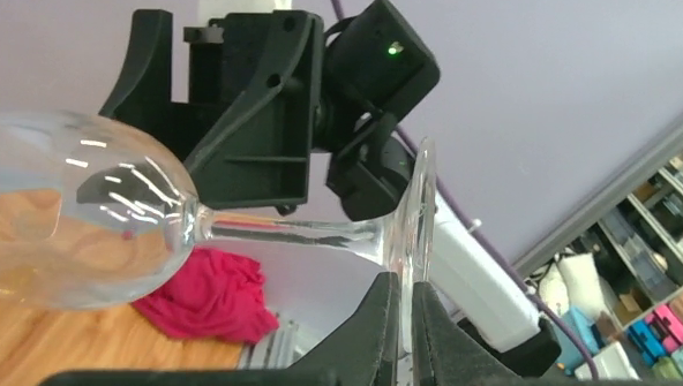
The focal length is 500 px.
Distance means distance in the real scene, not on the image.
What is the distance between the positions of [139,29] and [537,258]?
0.669m

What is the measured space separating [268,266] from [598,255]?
13.802ft

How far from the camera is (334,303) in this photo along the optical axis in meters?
0.900

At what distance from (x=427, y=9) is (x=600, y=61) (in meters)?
0.244

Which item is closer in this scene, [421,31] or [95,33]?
[421,31]

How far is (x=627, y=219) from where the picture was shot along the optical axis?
14.497ft

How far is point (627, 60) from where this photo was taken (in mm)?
634

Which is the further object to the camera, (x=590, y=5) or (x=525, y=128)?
(x=525, y=128)

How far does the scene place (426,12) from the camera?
0.629 m

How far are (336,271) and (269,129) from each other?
2.034 feet

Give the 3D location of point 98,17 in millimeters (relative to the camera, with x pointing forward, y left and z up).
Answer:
(679, 302, 219)

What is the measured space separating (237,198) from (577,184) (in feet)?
2.051

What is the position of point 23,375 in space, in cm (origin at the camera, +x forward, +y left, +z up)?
(58.9, 35.1, -20.4)

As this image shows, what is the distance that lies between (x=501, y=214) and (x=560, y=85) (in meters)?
0.213

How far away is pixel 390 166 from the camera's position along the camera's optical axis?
1.230 feet

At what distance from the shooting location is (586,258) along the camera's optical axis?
13.071ft

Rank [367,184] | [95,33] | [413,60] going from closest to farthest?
[413,60] < [367,184] < [95,33]

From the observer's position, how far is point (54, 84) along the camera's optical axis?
727 millimetres

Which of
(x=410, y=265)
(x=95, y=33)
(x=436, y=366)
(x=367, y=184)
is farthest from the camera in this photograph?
(x=95, y=33)

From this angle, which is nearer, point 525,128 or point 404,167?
point 404,167

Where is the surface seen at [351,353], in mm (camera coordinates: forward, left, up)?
(84, -2, -27)

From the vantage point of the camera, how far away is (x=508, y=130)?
0.691m

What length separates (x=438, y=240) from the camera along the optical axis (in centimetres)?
41.1
